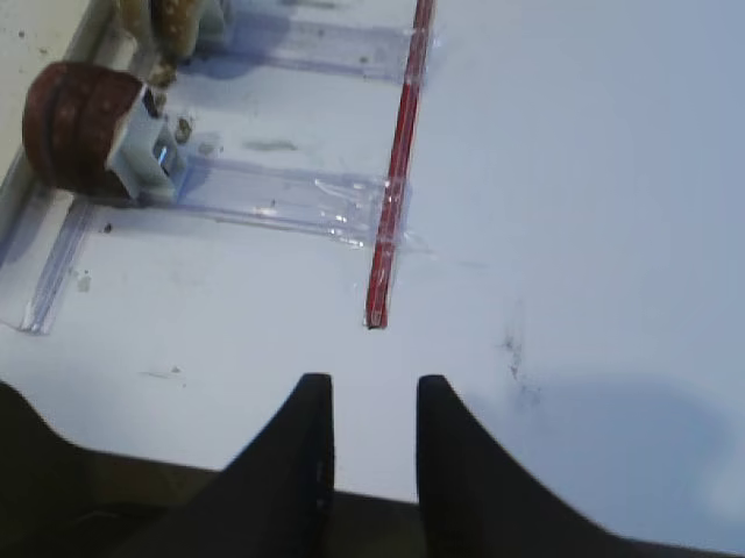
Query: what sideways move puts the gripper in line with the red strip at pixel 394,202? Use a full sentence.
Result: The left/right gap between the gripper fingers and the red strip at pixel 394,202 measures 0.012 m to the right.
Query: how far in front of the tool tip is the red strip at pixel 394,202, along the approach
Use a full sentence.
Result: Depth-wise, along the approach, the red strip at pixel 394,202 lies in front of the fingers by 0.205 m.
